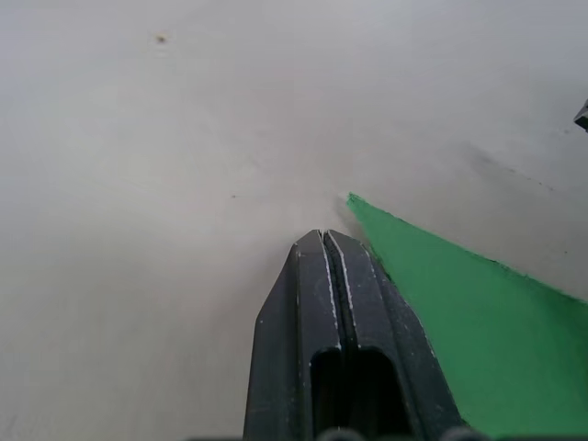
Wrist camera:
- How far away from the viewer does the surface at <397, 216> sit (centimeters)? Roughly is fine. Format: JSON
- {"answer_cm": 12}
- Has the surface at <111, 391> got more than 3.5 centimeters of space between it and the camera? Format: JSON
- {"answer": true}
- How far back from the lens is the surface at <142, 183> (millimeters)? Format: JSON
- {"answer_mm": 118}
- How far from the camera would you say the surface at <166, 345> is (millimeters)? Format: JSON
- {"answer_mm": 91}
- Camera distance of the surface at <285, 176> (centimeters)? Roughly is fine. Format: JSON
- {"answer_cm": 13}
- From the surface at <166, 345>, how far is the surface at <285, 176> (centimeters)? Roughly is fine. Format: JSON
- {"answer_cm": 7}
